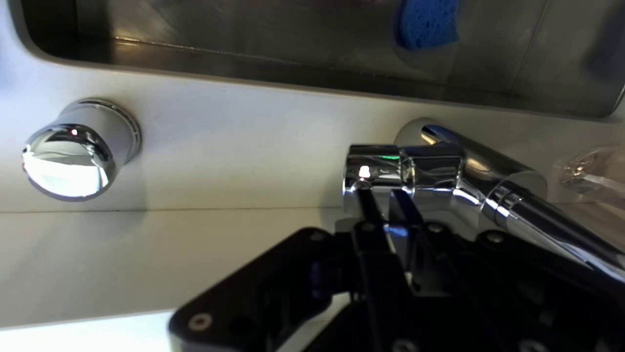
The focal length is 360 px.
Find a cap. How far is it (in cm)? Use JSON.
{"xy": [80, 149], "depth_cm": 17.7}
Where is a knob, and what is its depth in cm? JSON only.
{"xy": [373, 169], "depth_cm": 22.4}
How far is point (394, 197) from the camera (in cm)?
16.2
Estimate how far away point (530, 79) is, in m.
0.537
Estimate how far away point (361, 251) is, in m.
0.110
